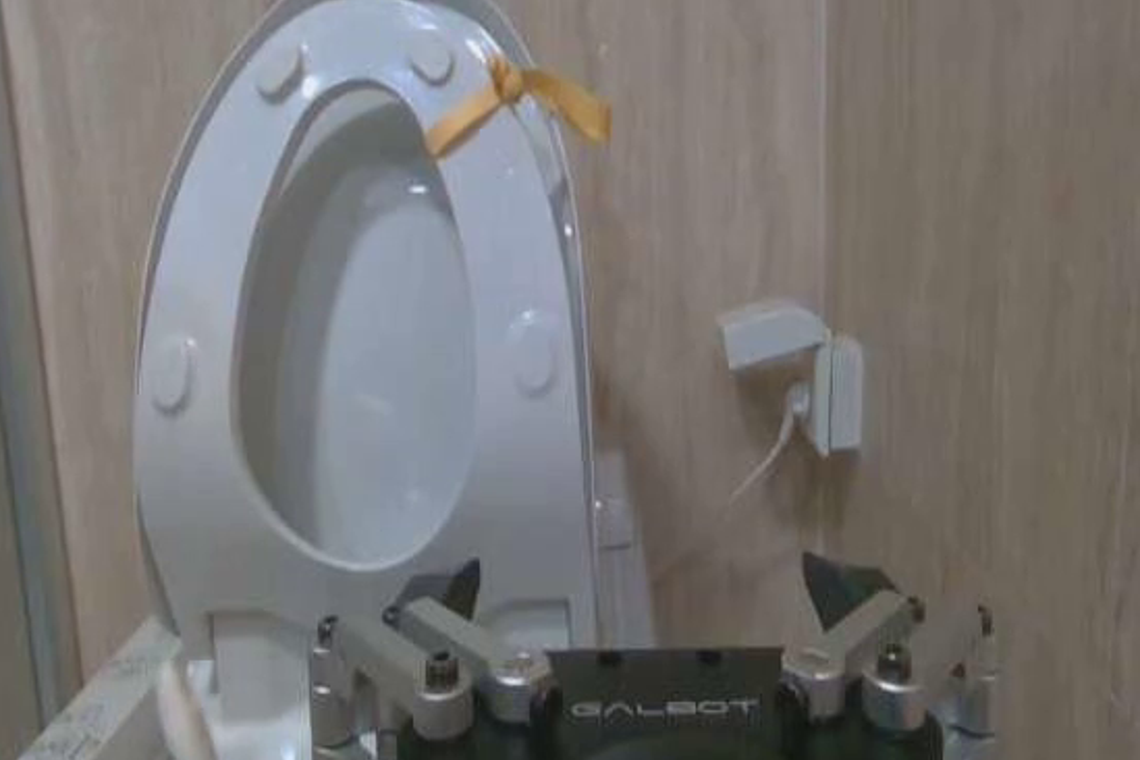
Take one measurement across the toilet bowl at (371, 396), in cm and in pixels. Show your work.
Real size ≈ 36.7 cm
Endpoints: (135, 442), (586, 356)
Apparent size = √((586 − 135)² + (442 − 356)²) = 459 px
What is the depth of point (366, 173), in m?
0.605
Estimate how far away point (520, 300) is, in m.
0.527
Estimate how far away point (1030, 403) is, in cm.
44.9
